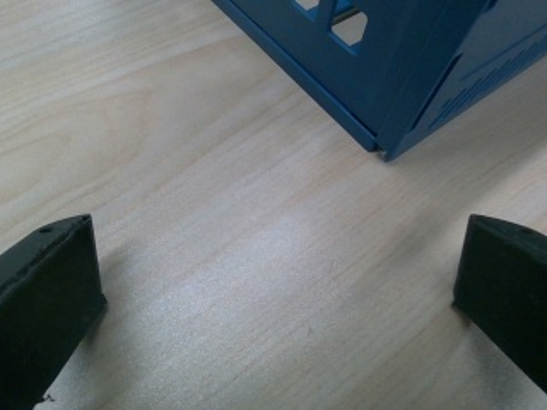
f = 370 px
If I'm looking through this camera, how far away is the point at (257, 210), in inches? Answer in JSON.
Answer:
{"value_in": 4.2}
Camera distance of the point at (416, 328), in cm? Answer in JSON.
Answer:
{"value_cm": 9.6}
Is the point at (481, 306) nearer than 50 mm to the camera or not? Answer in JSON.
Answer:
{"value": false}
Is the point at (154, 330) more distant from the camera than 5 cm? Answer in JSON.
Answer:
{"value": true}
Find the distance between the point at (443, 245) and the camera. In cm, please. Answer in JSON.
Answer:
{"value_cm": 10.7}
